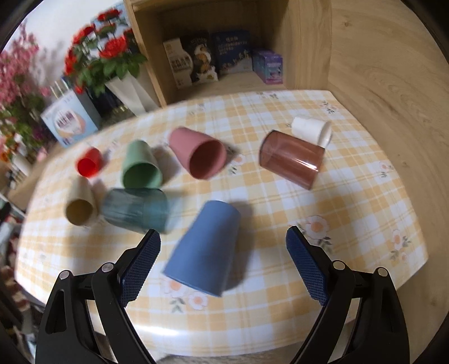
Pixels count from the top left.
- With pixel rows counted downward from the top edge, which has the smaller row number, the blue cup near <200, 263> or the teal cup near <141, 172>? Format: JSON
- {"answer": "the teal cup"}
- If a point cloud filter discards everything beyond a cutoff distance, which of the beige cup near <81, 212> or the blue cup near <200, 263> could survive while the other is cut? Format: JSON
- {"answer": "the blue cup"}
- Which side of the pink cup near <200, 153> is the midpoint between the red cup near <89, 165> and the pink cup near <200, 153>, left or right? Format: JSON
- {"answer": "left"}
- After the wrist spins the camera half a turn around its viewing axis, where would the red cup near <89, 165> be relative to the blue cup near <200, 263>: right or left? Format: JSON
- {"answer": "right"}
- Seen from the camera, does reaching the blue cup near <200, 263> from its left put the hand between the beige cup near <81, 212> and the blue cup near <200, 263>? Format: JSON
- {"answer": "yes"}
- If both were identical tools, which would look smaller to this wrist camera, the red cup near <89, 165> or the blue cup near <200, 263>? Format: JSON
- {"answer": "the red cup"}
